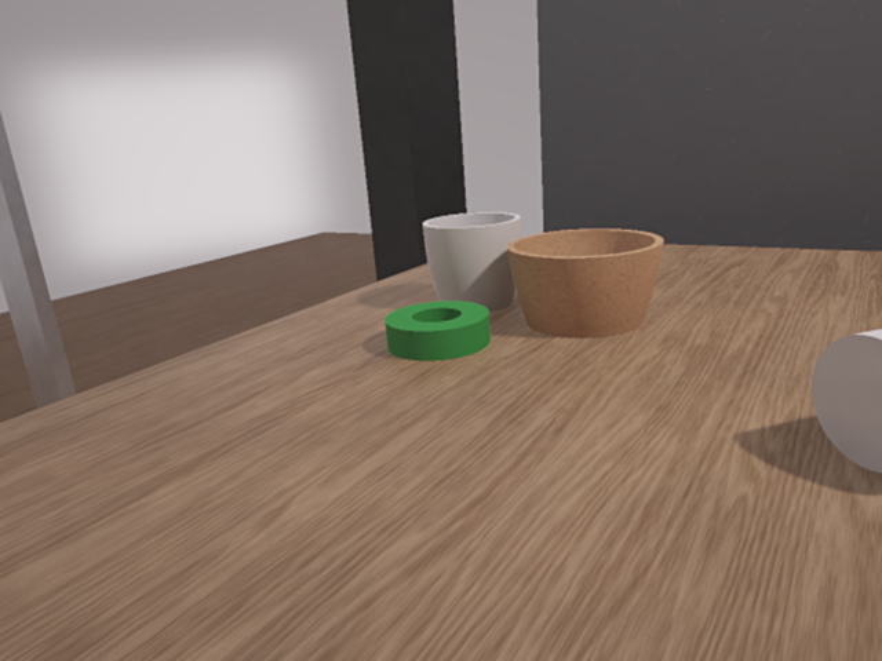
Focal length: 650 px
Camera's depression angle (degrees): 18
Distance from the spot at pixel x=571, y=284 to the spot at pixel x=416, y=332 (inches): 3.8
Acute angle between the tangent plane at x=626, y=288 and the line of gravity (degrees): 12
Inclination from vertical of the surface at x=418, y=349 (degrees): 0
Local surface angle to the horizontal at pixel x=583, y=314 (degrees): 75
